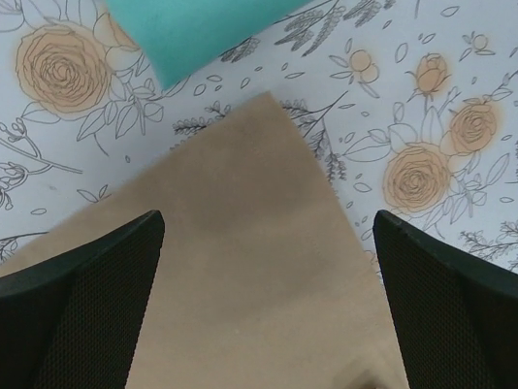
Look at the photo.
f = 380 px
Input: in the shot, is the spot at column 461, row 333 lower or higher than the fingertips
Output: Lower.
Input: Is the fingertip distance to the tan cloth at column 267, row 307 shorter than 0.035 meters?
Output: No.
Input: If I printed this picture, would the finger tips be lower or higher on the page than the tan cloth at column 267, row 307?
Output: Higher.
